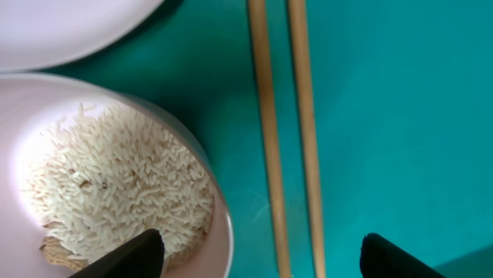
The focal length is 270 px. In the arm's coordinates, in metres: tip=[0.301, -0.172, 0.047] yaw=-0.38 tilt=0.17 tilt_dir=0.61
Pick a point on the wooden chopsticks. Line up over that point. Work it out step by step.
Wooden chopsticks: pixel (271, 124)
Spot straight below the gripper: (253, 183)
Gap right in the picture ≈ 0.009 m
Gap up in the picture ≈ 0.032 m
Picture right, in the arm's axes = (cos(yaw), sin(yaw)) = (cos(-0.38), sin(-0.38)) = (0.929, -0.371)
Picture up, in the arm's axes = (-sin(yaw), cos(yaw)) = (0.371, 0.929)
Move = gap right * picture right + gap up * picture up = 0.009 * (0.929, -0.371) + 0.032 * (0.371, 0.929) = (0.020, 0.026) m
New position = tip + move = (0.301, -0.172) + (0.020, 0.026) = (0.321, -0.146) m
Length of the move = sqrt(0.020^2 + 0.026^2) = 0.033 m
Lined up already (within 0.02 m)? 0.033 >= 0.02, so no
